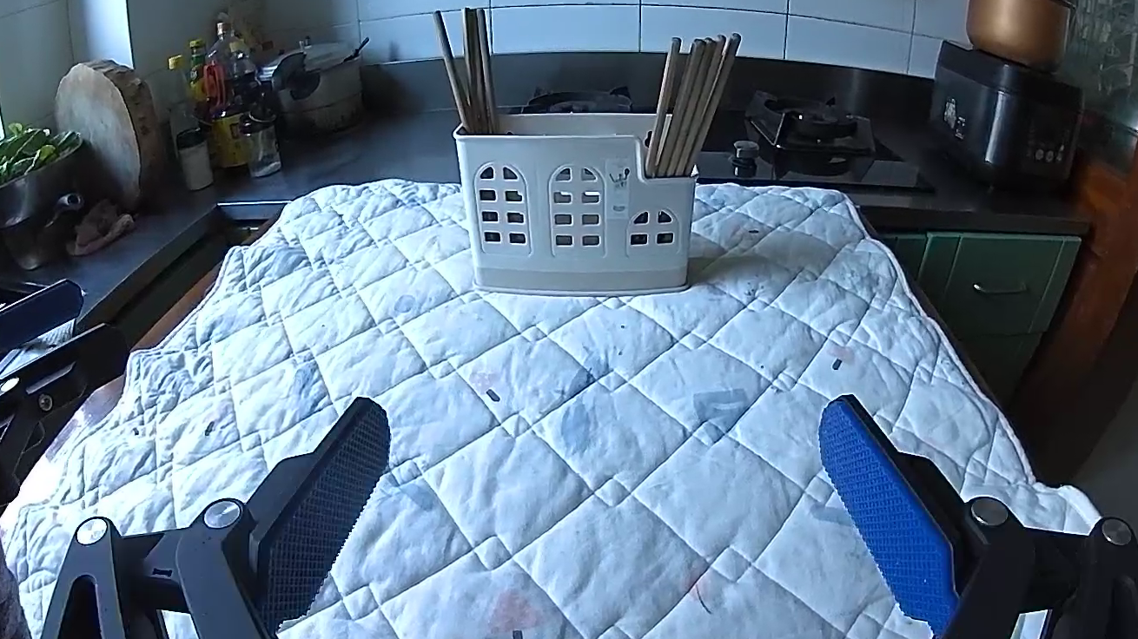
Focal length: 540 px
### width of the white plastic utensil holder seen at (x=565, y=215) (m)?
approx. 0.189 meters

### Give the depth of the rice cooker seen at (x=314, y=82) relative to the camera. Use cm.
approx. 93.9 centimeters

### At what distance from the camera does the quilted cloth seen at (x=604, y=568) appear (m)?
approx. 0.243 meters

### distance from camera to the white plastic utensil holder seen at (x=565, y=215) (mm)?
approx. 436 millimeters

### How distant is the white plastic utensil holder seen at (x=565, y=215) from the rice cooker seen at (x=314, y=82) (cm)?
approx. 80.9 centimeters

